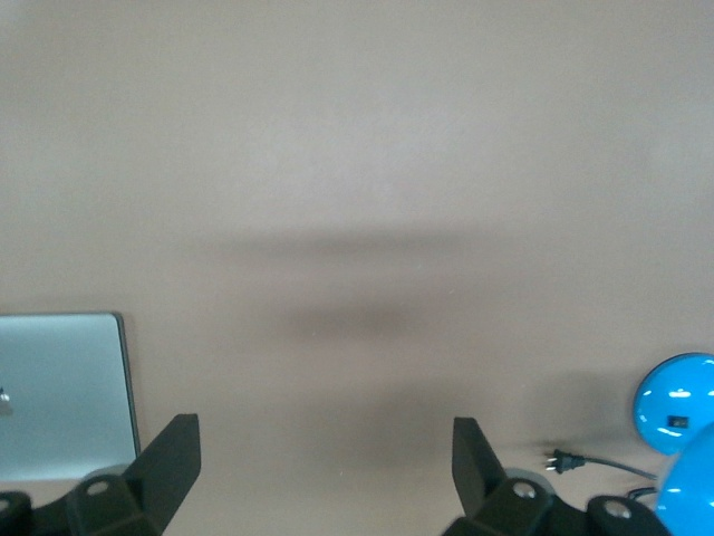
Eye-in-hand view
Depth to the lid at x=61, y=391, please. Answer: 51.6 cm
If I'm looking through this camera, how far away is the surface at x=266, y=254? Answer: 50.2 cm
Checking: how far is the surface at x=111, y=238 from my camera right now? Answer: 49.4 cm
camera distance: the surface at x=585, y=488 less than the surface at x=285, y=87? Yes or no? Answer: no
Depth to the surface at x=144, y=343, please. Answer: 51.7 cm
What's the straight distance from the surface at x=417, y=296 over to the lid at x=61, y=391? Answer: 44.4 cm
Let me check the distance from the surface at x=585, y=488 to the surface at x=111, y=238. Answer: 67.6 cm
The surface at x=417, y=296 is how far from the camera? Answer: 51.6 cm
